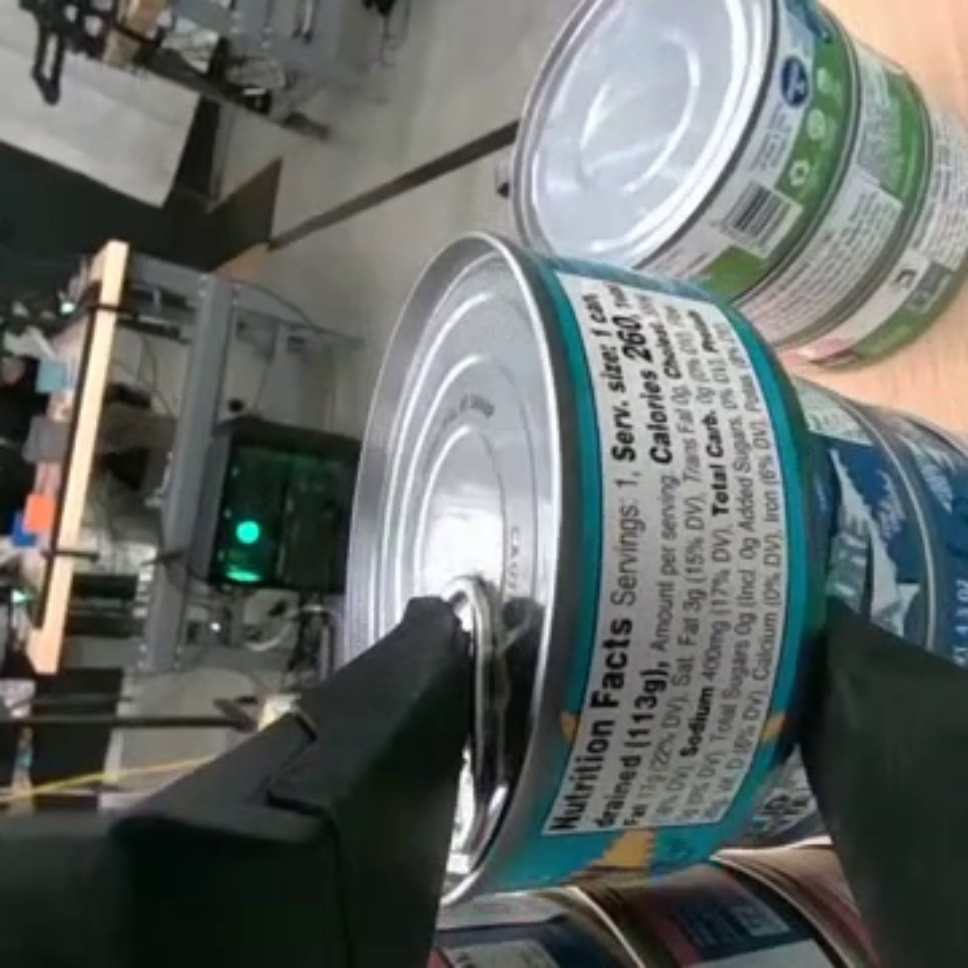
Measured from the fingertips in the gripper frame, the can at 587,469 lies 0.6 centimetres left, 2.8 centimetres up and 1.6 centimetres back.
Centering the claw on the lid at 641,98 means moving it 1.2 centimetres right and 7.3 centimetres up.
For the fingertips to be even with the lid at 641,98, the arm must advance 12.8 centimetres.
